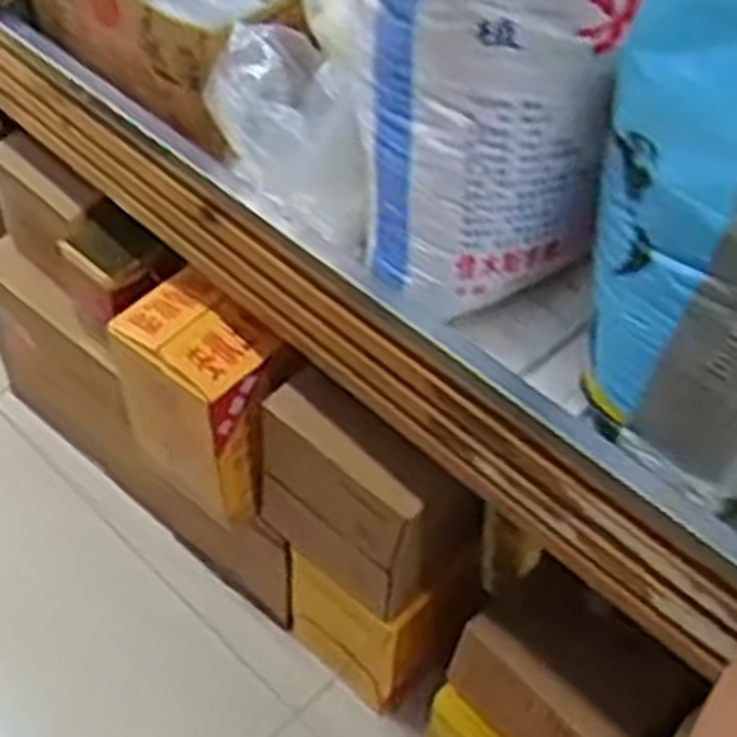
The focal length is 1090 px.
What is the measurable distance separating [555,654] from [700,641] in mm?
371

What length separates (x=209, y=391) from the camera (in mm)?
1285

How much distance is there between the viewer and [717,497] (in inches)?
36.62

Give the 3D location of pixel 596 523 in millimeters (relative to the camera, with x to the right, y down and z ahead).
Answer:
(197, 133, 970)

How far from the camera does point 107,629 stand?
2.111 meters

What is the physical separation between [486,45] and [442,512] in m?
0.756

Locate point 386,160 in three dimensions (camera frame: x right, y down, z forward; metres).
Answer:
(0.016, -0.192, 0.996)

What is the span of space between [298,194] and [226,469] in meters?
0.430

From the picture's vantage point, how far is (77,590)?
6.882 ft

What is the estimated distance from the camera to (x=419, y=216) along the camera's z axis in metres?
1.001

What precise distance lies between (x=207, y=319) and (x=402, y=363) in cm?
36.4

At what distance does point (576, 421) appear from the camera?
938mm

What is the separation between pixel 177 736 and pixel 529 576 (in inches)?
38.85

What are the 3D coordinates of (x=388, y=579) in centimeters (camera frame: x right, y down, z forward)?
(2.2, 25.0, 132.4)

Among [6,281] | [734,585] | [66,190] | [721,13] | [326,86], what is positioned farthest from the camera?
[6,281]

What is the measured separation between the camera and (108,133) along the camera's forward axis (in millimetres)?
1240

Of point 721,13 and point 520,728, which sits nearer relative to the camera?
point 721,13

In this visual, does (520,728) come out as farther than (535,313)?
Yes

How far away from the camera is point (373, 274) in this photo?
104.6cm

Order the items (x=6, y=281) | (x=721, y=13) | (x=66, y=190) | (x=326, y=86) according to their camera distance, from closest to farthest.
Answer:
(x=721, y=13)
(x=326, y=86)
(x=66, y=190)
(x=6, y=281)

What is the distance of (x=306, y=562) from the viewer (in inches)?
59.44

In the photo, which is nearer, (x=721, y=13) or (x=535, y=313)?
(x=721, y=13)

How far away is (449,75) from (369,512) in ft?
1.805
